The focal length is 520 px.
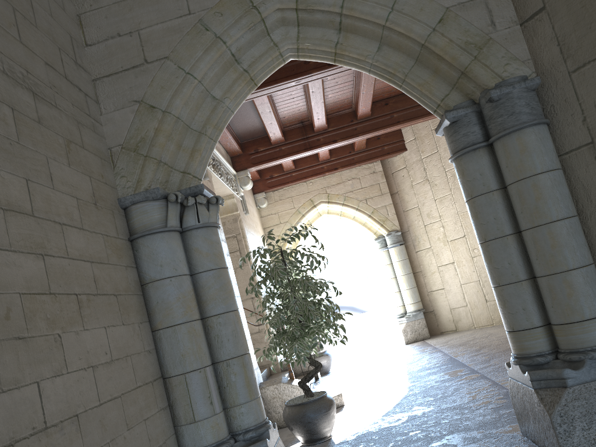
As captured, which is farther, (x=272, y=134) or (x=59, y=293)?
(x=272, y=134)

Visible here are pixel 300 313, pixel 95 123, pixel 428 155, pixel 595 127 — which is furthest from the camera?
pixel 428 155

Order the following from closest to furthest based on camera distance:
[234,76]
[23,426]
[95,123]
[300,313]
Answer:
1. [23,426]
2. [95,123]
3. [234,76]
4. [300,313]

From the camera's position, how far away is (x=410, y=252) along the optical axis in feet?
27.6

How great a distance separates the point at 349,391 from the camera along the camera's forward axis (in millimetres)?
5407

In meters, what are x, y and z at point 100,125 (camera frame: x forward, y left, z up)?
(2.61, 1.00, 0.62)

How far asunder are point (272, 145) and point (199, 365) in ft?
15.7

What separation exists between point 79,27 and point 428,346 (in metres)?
5.94

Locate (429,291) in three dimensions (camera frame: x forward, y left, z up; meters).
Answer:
(8.22, -2.09, -0.71)

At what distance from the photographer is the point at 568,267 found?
2344 millimetres

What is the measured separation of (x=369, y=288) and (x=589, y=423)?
7.75m

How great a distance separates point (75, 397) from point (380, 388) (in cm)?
387

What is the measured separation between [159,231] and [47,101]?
29.6 inches

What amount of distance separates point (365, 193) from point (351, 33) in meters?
5.67

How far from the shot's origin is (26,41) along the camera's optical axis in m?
2.07

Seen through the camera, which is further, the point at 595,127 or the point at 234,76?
the point at 234,76

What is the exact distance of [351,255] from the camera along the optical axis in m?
10.1

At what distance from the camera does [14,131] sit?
1793 millimetres

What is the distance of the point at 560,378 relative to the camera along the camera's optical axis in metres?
2.32

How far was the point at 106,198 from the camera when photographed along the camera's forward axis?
7.95ft

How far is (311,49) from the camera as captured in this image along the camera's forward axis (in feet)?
9.11

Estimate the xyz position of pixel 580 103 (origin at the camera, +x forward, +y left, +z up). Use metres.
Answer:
(2.37, -1.30, 0.66)

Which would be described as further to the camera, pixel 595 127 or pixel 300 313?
pixel 300 313
